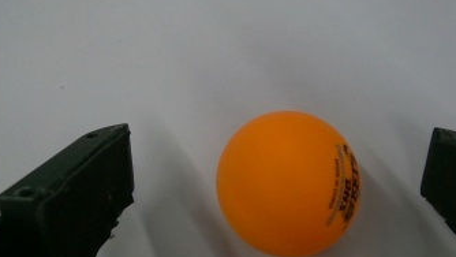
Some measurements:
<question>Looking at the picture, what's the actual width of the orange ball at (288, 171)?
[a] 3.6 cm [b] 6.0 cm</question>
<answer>[a]</answer>
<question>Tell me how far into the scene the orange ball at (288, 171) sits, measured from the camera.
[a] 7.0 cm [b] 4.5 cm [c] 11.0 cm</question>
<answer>[a]</answer>
